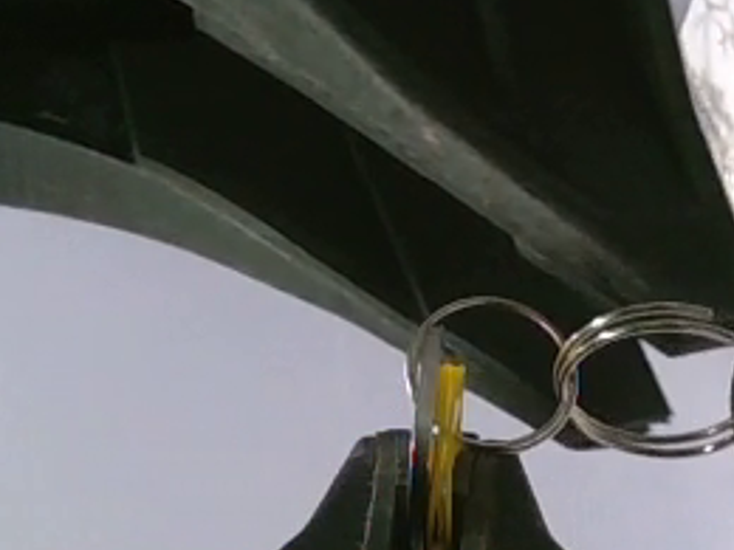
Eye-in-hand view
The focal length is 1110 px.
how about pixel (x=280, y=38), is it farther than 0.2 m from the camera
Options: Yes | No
No
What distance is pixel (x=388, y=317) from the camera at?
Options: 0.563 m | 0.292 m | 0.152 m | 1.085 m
0.152 m
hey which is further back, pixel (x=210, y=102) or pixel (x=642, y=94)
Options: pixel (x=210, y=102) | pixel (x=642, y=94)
pixel (x=210, y=102)
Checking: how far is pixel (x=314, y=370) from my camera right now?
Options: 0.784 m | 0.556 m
0.784 m
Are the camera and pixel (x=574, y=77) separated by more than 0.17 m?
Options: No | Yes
No
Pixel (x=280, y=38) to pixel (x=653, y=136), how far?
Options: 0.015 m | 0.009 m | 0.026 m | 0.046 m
0.046 m
